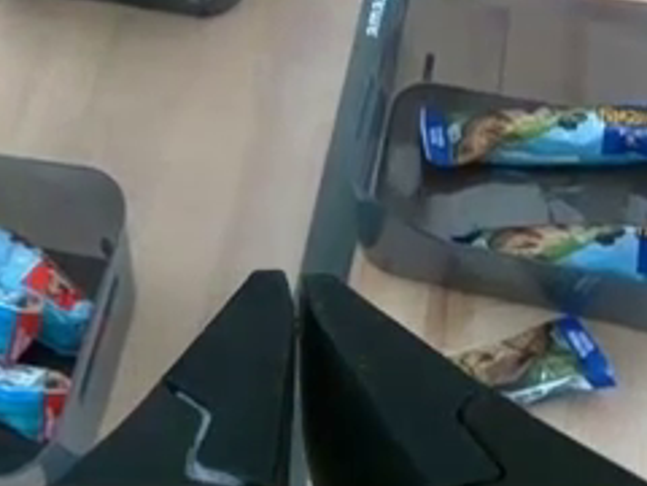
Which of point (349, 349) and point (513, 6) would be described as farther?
point (513, 6)

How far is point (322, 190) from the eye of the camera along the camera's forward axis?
0.47 m

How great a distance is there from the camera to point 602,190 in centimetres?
46.9

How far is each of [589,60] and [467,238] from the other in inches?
4.83

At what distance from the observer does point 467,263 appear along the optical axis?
0.42 meters

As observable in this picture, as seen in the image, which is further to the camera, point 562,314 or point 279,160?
point 279,160

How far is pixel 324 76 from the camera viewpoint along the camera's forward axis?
1.650 feet

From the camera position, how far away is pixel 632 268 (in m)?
0.43

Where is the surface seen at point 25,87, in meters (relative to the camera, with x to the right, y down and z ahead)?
(-0.177, -0.092, 0.496)

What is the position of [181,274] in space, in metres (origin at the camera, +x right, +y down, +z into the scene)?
(-0.073, 0.016, 0.446)

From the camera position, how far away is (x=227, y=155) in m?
0.48

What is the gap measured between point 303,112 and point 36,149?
0.15m

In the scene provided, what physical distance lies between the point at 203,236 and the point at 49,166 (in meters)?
0.10

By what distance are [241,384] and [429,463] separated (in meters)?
0.02

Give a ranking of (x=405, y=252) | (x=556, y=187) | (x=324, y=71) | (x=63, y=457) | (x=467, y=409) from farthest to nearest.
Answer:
(x=324, y=71)
(x=556, y=187)
(x=405, y=252)
(x=63, y=457)
(x=467, y=409)

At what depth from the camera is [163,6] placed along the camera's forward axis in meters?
0.52

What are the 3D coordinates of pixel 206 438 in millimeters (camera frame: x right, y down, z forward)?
(-9, 14, 66)

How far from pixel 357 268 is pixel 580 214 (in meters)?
0.12

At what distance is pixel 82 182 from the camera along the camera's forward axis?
0.39 m

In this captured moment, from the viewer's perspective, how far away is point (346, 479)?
3.28 inches

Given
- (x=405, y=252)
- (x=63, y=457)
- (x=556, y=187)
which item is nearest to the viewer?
(x=63, y=457)

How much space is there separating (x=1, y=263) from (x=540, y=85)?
0.30 metres

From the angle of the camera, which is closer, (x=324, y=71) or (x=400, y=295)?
(x=400, y=295)
